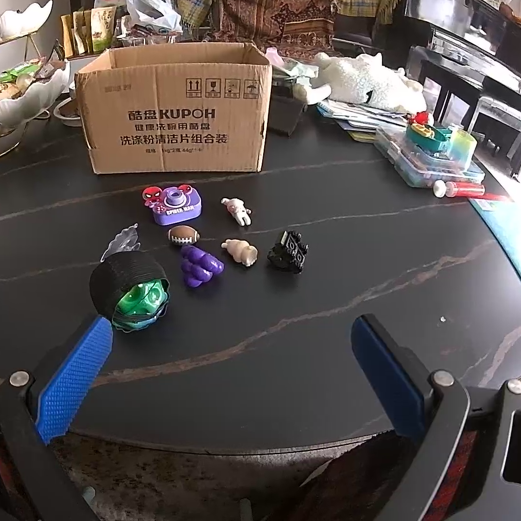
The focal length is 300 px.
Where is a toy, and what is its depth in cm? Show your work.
Pixel: (174, 204)
Edges: (147, 206), (201, 203)
Span in the image = √((201 - 147)² + (206 - 203)²) = 54 px
Actual span ≈ 6.0 cm
Distance from the camera = focal length · actual span / span in the image = 300 · 6.0 / 54 = 33.3 cm
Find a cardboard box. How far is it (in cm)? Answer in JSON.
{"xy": [185, 106], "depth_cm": 32.4}
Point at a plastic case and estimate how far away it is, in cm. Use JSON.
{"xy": [417, 167], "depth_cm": 38.4}
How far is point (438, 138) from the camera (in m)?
0.429
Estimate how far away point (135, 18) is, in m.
1.229
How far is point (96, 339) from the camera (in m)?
0.093
